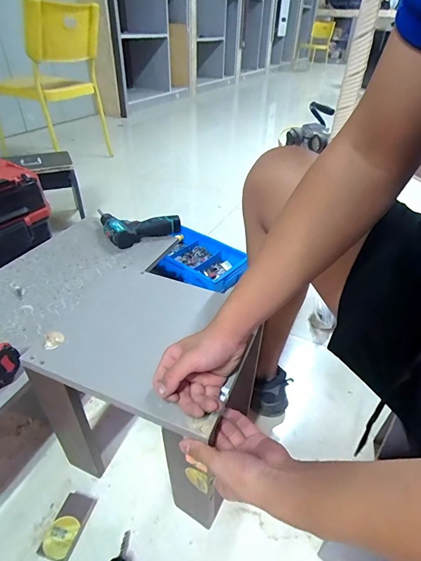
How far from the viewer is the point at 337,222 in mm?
348

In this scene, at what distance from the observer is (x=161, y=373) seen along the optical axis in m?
0.43

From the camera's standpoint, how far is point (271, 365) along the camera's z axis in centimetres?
72.8

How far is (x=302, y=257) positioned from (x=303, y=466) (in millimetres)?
214

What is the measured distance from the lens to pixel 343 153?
1.086 feet

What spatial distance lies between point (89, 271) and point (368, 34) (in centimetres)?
100.0

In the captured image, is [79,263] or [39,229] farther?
[39,229]

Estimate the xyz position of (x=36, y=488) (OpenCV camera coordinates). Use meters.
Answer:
(-0.325, 0.391, 0.637)

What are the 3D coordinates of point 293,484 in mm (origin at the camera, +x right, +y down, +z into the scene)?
(80, 196, 327)

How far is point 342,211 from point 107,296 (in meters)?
0.56

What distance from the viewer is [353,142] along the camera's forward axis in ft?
1.06

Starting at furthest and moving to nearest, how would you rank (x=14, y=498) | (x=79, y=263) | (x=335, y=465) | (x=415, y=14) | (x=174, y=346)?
(x=79, y=263), (x=14, y=498), (x=174, y=346), (x=335, y=465), (x=415, y=14)

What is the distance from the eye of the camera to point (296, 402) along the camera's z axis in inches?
31.08

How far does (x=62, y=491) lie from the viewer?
63.4 centimetres

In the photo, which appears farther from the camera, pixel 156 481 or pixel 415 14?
pixel 156 481

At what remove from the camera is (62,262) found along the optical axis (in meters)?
0.85

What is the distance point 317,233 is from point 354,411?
0.60 m

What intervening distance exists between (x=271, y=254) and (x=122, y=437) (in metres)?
0.56

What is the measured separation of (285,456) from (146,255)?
2.098 feet

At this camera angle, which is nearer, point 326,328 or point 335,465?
point 335,465

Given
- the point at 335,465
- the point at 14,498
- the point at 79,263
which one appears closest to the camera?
the point at 335,465

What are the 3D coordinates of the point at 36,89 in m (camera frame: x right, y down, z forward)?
(-0.831, -0.917, 1.626)

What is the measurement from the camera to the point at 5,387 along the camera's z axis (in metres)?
0.55
